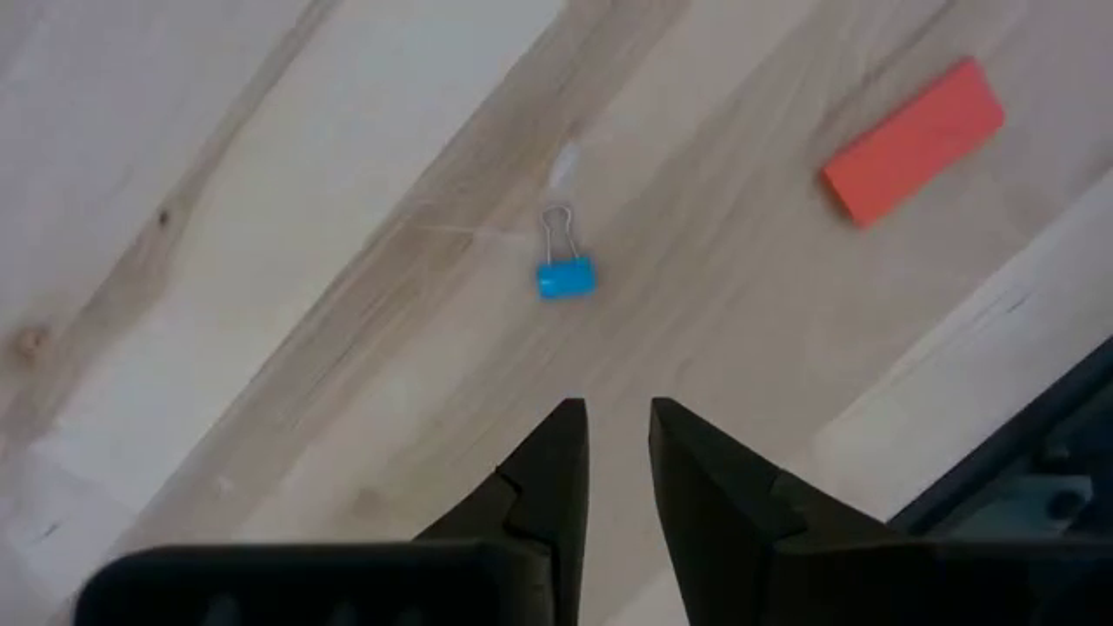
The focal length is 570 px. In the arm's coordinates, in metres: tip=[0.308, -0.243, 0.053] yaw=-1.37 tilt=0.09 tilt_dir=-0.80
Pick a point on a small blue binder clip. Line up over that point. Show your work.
Small blue binder clip: pixel (564, 277)
Going straight down, the gripper lands at: (581, 329)
Gap right in the picture ~ -0.005 m
Gap up in the picture ~ 0.016 m
Picture right, in the arm's axes = (cos(yaw), sin(yaw)) = (cos(-1.37), sin(-1.37)) = (0.199, -0.980)
Picture up, in the arm's axes = (-sin(yaw), cos(yaw)) = (0.980, 0.199)
Move = gap right * picture right + gap up * picture up = -0.005 * (0.199, -0.980) + 0.016 * (0.980, 0.199) = (0.015, 0.008) m
New position = tip + move = (0.308, -0.243) + (0.015, 0.008) = (0.323, -0.235) m
Length of the move = sqrt(0.015**2 + 0.008**2) = 0.017 m
Lined up before the move (within 0.02 m)? 0.017 < 0.02, so yes
